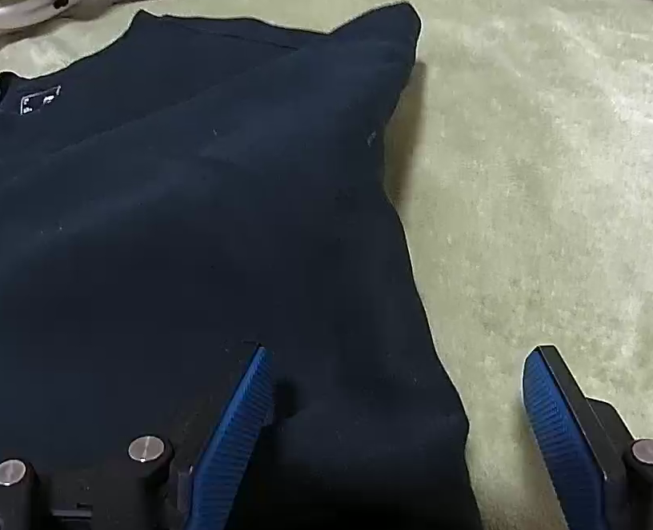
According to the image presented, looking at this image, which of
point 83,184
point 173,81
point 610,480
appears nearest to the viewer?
point 610,480

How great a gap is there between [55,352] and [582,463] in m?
0.15

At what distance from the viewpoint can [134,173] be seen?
182 mm

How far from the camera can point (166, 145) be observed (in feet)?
0.62

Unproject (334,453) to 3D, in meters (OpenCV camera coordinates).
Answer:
(0.001, 0.044, 0.109)

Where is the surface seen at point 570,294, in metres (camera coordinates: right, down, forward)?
(0.087, 0.012, 0.163)

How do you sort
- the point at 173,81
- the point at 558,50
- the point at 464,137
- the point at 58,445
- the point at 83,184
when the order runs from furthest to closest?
the point at 173,81
the point at 558,50
the point at 464,137
the point at 83,184
the point at 58,445

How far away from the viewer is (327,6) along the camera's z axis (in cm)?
31.5

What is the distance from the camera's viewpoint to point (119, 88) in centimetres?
28.2

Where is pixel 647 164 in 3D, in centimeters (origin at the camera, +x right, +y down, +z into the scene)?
(14.6, -4.5, 18.9)

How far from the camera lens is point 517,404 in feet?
0.47

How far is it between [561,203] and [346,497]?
146 millimetres

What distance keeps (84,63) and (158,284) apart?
27.2 cm

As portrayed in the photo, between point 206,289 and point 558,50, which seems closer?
point 206,289

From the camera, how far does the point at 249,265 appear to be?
0.14 m

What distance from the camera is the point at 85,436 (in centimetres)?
13.3

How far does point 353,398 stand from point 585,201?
0.13 m

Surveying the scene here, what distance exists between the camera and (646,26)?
256 millimetres

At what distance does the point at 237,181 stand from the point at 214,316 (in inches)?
1.77

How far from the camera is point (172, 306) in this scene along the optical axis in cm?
14.2

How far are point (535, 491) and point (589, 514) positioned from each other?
0.07 m

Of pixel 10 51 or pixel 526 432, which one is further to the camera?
pixel 10 51

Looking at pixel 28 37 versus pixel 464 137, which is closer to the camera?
pixel 464 137
